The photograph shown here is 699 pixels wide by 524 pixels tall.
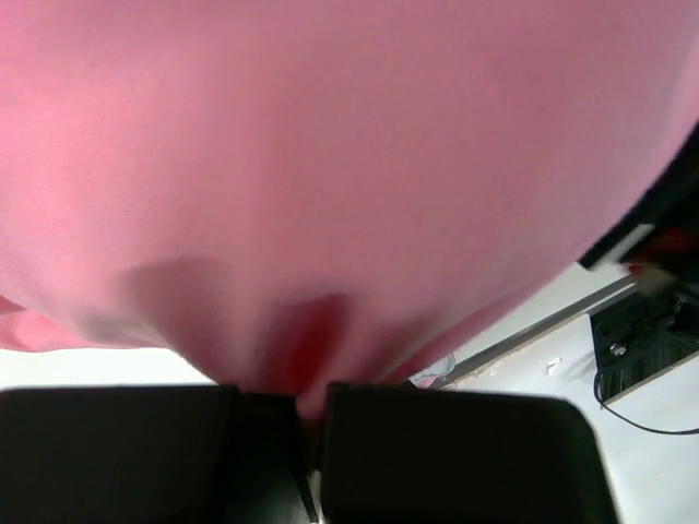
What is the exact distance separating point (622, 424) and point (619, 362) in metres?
0.093

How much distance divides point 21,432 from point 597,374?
444 millimetres

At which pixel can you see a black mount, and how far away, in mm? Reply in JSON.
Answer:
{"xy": [644, 349], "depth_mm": 386}

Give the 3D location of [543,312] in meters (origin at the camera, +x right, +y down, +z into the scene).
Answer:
(0.155, 0.038, 0.342)

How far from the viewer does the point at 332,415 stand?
33 millimetres

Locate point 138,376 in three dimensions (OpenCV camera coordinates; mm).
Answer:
(-136, 71, 273)

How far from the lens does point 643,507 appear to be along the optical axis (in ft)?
1.660

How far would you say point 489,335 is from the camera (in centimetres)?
34.0

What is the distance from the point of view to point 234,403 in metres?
0.038

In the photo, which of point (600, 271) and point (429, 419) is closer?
point (429, 419)

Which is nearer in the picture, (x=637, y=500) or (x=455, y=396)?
(x=455, y=396)

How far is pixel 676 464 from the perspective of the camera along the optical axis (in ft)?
1.605

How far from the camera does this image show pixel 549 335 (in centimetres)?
35.2

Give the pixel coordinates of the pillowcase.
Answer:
(328, 197)

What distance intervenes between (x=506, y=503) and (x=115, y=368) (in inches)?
11.42

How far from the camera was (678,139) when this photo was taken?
114 millimetres

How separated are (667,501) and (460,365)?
15.73 inches

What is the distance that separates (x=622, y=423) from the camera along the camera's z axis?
432 mm

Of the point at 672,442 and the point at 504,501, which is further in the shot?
the point at 672,442
